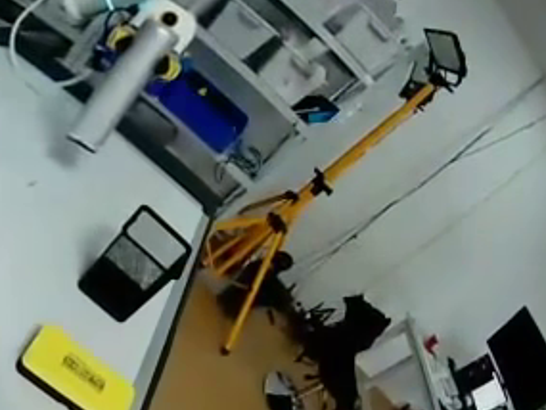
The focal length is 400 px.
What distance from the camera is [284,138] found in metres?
2.47

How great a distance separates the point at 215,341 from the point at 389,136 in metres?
1.67

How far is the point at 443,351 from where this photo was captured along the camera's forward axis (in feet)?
10.48

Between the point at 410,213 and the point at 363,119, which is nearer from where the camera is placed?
the point at 363,119

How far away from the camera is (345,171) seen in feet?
8.58

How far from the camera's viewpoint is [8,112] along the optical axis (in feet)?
1.73

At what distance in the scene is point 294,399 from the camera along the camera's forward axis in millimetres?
2047

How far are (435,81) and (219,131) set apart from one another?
1.10 meters

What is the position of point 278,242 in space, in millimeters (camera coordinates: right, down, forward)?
(28, 183, 2010)

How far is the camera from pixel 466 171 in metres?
2.61

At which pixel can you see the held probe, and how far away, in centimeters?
(104, 94), 45.6 centimeters

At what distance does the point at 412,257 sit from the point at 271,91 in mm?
1631

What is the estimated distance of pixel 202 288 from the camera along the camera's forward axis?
2.13 metres

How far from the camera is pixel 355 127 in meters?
2.52

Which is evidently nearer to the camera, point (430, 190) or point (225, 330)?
point (225, 330)

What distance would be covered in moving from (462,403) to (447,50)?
1.84 metres

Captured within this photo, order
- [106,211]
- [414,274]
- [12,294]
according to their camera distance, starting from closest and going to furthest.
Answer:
[12,294] < [106,211] < [414,274]

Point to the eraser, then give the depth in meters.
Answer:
(75, 378), 0.293 meters

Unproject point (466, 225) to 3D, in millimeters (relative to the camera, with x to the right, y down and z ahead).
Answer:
(1440, 62, 2755)
